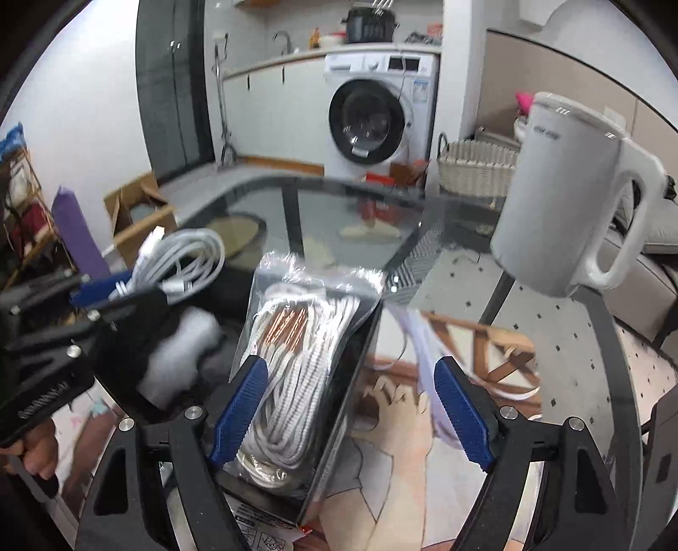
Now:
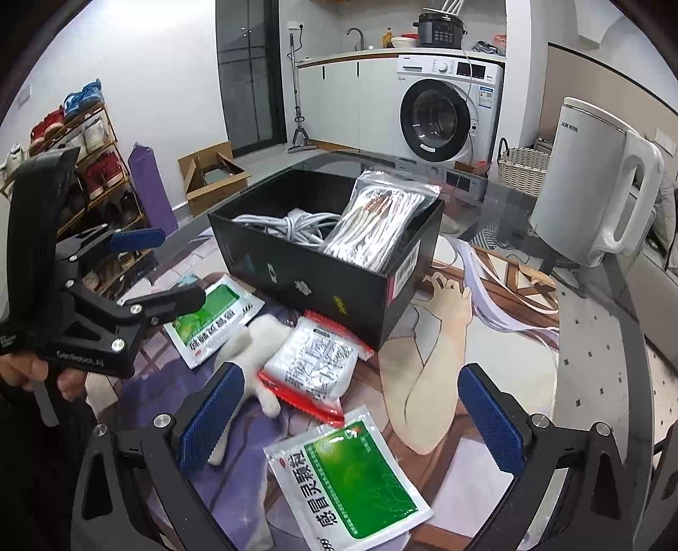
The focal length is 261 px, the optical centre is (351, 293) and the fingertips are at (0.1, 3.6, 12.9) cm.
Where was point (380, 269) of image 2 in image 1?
[302, 452]
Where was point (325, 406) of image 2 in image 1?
out of view
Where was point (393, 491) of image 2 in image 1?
out of view
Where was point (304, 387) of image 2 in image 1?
out of view
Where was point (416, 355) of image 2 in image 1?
[365, 512]
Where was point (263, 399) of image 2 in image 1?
out of view
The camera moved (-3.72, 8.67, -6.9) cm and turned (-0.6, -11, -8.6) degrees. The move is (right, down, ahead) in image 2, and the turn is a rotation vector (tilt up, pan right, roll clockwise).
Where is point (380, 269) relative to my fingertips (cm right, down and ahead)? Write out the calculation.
Match in image 1: (302, 452)
Lens distortion: too large to triangulate
Estimated depth ≈ 18.3 cm
Right of the camera = (x - centre x) · depth / focal length = (380 - 351) · 18.3 / 261 = 2.0 cm
Down from the camera = (y - centre y) · depth / focal length = (269 - 293) · 18.3 / 261 = -1.7 cm
From the fingertips = (right, down, depth) - fingertips = (2.0, -1.7, 18.3) - (0.1, 3.6, 12.9) = (1.9, -5.3, 5.4) cm
Between the fingers? no
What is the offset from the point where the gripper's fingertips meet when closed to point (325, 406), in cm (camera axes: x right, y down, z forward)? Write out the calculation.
Match in image 1: out of view, so can't triangulate
Estimated depth ≈ 14.5 cm
Right of the camera ≈ -1.5 cm
Down from the camera ≈ 6.8 cm
From the fingertips = (right, down, depth) - fingertips = (-1.5, 6.8, 14.5) - (0.1, 3.6, 12.9) = (-1.6, 3.2, 1.6) cm
Between the fingers? no
